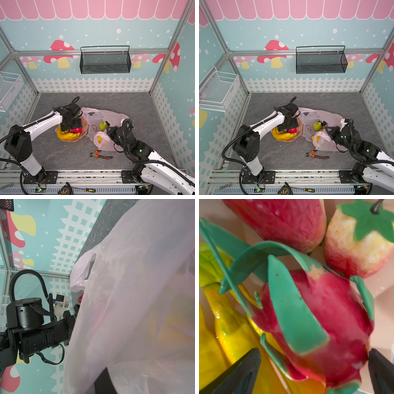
How far vertically does the blotchy red-and-cream fruit at <357, 249> sit from the gripper's forward line, in the gripper's own frame? Up: 79 mm
How should I move — left/right, up/down — so the gripper aims at the wrinkled red fruit at <281, 221>? Left: 19 mm / up: 95 mm
Distance, please: fingertips to the dragon fruit at <323, 317>. Approx. 44 mm
Which way, and how far, should the hand shift sideways to be centered on the blotchy red-and-cream fruit at <357, 249>? Right: 32 mm
Need depth of the wrinkled red fruit at <281, 221> from the camera. Approx. 69 mm
What's the approach-axis offset to the blotchy red-and-cream fruit at <357, 249> from the fingertips? Approx. 20 mm
